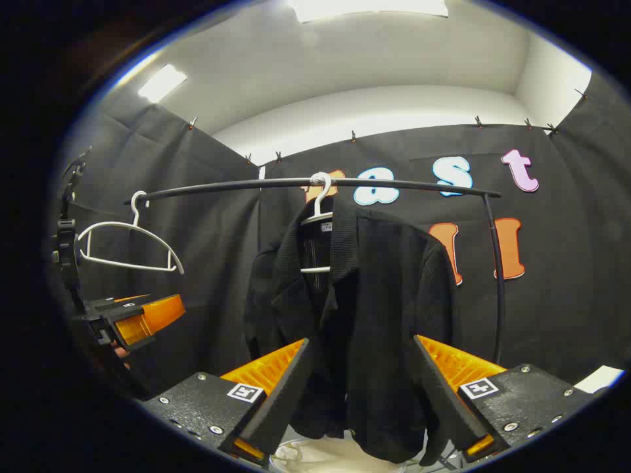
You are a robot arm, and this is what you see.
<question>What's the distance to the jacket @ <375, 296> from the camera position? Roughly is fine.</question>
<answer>It's roughly 25 centimeters from the lens.</answer>
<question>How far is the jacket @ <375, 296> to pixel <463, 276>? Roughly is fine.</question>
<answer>Approximately 69 centimeters.</answer>
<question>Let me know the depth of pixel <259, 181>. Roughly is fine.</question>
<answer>It's roughly 40 centimeters from the lens.</answer>
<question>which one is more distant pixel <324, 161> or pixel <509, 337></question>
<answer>Pixel <324, 161> is the more distant one.</answer>
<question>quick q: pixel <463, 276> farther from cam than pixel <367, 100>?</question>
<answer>no</answer>
